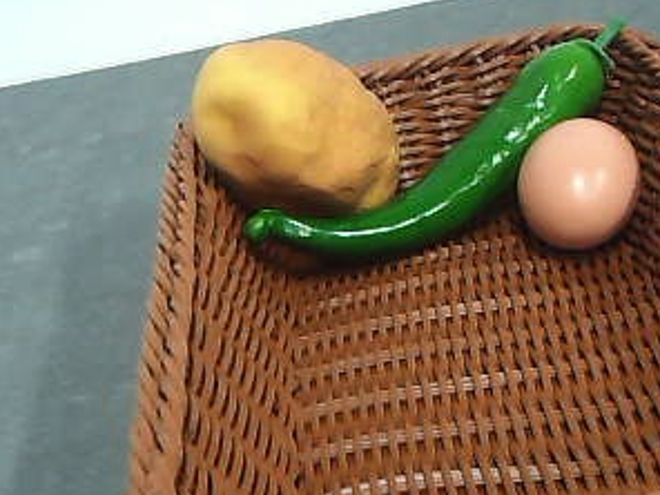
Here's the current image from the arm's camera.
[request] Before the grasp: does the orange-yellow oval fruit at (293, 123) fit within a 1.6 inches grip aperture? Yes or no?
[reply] no
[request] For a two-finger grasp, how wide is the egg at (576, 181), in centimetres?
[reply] The egg at (576, 181): about 4.1 centimetres.
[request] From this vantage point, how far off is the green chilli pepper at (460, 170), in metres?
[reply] 0.390 metres or so.
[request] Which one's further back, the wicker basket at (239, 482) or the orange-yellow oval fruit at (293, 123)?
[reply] The orange-yellow oval fruit is farther.
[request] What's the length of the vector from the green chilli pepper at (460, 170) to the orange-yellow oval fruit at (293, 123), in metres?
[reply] Roughly 0.073 metres in a straight line.
